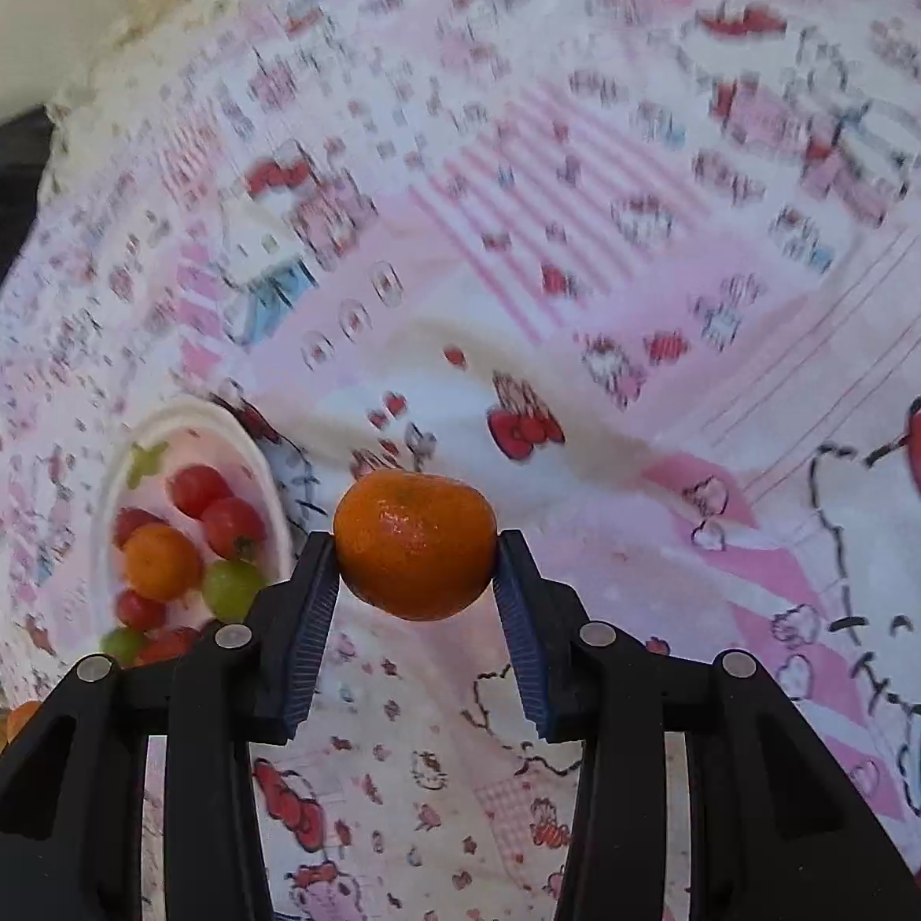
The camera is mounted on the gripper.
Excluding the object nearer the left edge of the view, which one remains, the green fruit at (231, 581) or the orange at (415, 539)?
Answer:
The orange.
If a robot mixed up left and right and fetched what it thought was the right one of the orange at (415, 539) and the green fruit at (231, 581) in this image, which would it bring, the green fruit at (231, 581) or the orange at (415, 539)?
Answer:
The green fruit.
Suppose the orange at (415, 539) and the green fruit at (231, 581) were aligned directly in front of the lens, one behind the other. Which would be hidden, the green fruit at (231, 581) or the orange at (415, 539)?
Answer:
The green fruit.
